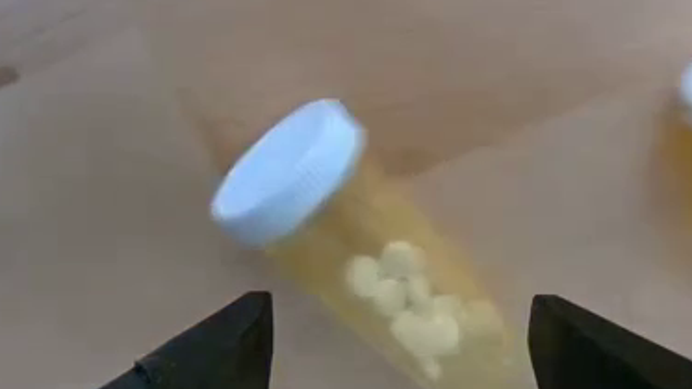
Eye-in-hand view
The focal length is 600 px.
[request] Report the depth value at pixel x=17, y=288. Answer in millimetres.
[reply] The z-distance from the camera to pixel x=17, y=288 is 121 millimetres.
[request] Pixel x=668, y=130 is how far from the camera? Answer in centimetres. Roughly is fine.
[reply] The camera is separated from pixel x=668, y=130 by 12 centimetres.
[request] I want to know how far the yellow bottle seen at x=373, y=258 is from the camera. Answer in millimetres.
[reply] Looking through the camera, the yellow bottle seen at x=373, y=258 is about 118 millimetres away.
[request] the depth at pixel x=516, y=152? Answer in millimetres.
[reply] The estimated depth of pixel x=516, y=152 from the camera is 120 millimetres.
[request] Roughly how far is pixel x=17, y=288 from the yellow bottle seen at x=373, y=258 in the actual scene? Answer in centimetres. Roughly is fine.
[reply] Between pixel x=17, y=288 and the yellow bottle seen at x=373, y=258, the distance is 7 centimetres.
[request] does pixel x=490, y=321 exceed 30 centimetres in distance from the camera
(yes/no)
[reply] no
